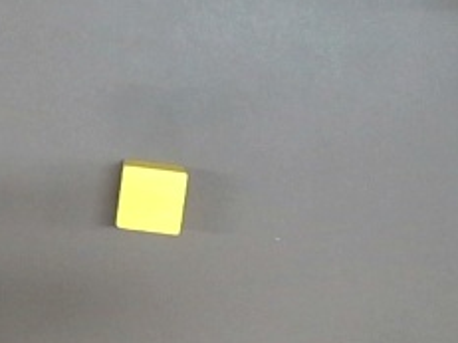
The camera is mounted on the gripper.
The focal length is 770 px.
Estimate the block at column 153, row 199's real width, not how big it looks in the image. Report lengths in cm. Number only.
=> 5.3
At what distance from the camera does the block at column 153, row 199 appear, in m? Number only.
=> 0.590
